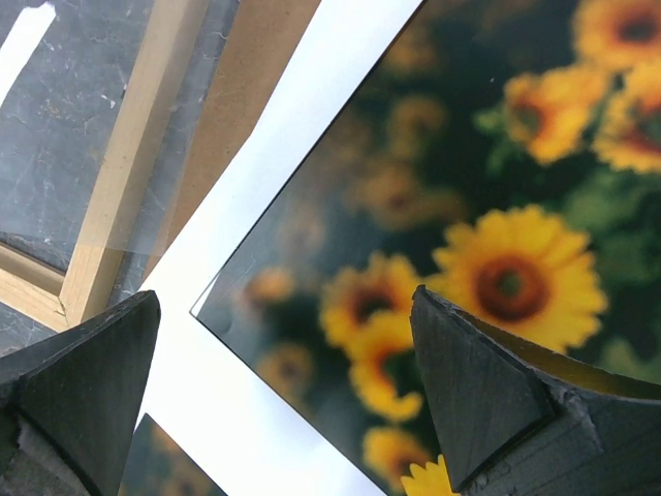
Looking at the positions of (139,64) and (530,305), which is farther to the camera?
(139,64)

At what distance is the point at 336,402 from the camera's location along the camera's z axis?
180 millimetres

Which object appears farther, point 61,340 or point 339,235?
point 339,235

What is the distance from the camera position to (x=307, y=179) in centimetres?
18.3

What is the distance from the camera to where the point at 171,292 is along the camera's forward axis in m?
0.19

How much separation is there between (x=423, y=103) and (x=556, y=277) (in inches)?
3.14

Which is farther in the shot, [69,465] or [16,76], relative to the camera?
[16,76]

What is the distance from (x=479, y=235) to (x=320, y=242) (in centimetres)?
6.0

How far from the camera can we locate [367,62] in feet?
0.58

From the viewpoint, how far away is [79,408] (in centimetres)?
8.7

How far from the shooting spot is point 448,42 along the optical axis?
17.3 centimetres

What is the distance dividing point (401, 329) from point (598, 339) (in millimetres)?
67

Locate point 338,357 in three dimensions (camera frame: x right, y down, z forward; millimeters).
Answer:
(3, 44, 180)

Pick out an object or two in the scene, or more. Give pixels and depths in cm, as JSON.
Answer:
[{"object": "white mat", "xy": [295, 134], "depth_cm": 18.3}]

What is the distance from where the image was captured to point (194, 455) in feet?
0.63

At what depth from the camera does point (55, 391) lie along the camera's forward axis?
0.256ft

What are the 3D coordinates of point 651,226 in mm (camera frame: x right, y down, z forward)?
(108, -7, 162)

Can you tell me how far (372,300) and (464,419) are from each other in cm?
7.6
